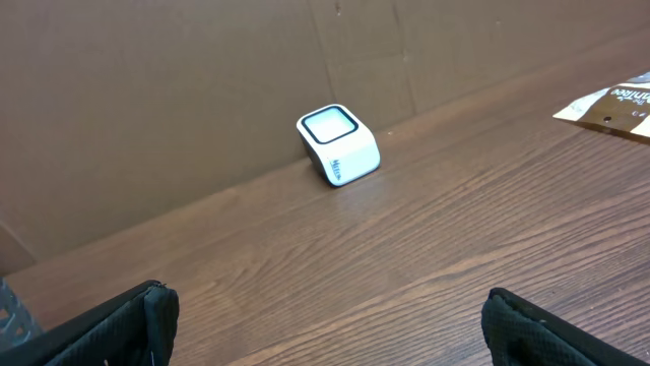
How far away from the viewer does pixel x=404, y=81 sit (cm)? Tell me briefly. Roughly 62.2 centimeters from the viewpoint.
How much distance separates the camera from pixel x=394, y=333 (cm)? Tell me briefly. That's 26.9 centimeters.
Checking: how far is pixel x=74, y=151 from my camera right now (cm)? Tell me briefly. 55.7 centimeters from the camera.
Please report the distance between the lens and pixel x=244, y=60. In cm, please. Tell me briefly. Looks like 54.9 centimeters.
Which lies at the greater depth: pixel x=567, y=104 or pixel x=208, y=171? Tell me briefly. Pixel x=208, y=171, by depth.
How far into the scene is pixel x=356, y=101, counting from the camera (cm)? Tell me briefly. About 61.8 centimeters.
How distant is pixel x=208, y=171 from pixel x=567, y=104 (cm)? Tell me briefly. About 61.2 centimeters.
